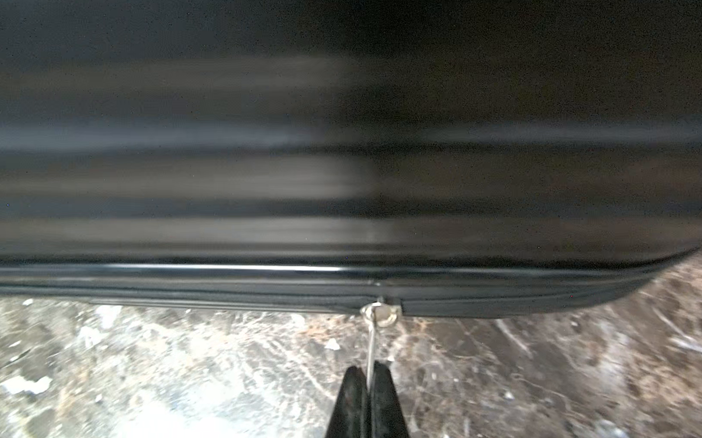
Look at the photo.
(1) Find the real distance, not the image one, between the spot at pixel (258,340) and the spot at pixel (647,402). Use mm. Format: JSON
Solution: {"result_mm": 241}
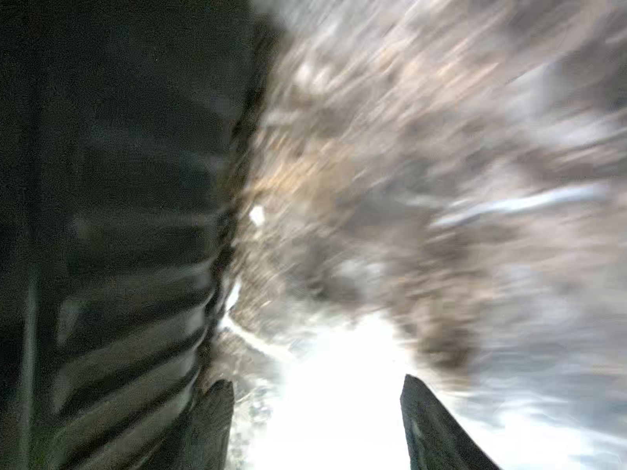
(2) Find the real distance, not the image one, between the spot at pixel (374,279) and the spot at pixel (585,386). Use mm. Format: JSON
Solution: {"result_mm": 75}
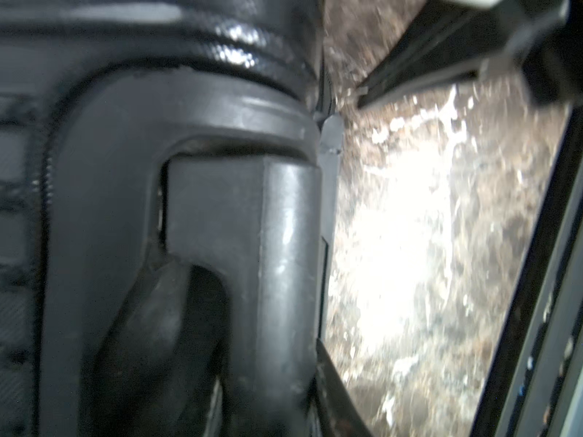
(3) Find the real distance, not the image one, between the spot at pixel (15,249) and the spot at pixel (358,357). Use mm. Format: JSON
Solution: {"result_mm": 302}
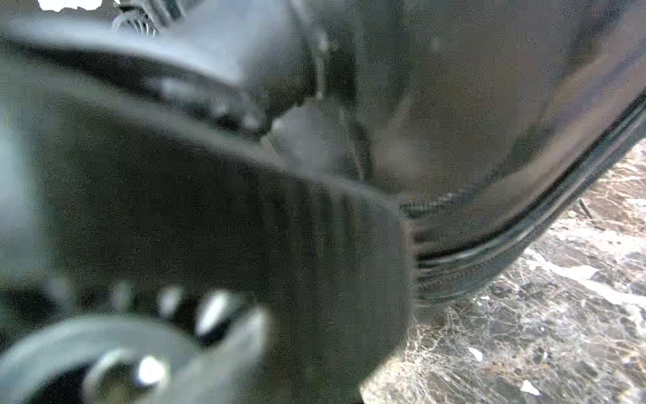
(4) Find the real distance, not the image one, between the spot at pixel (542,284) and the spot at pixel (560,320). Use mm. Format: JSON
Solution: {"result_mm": 22}
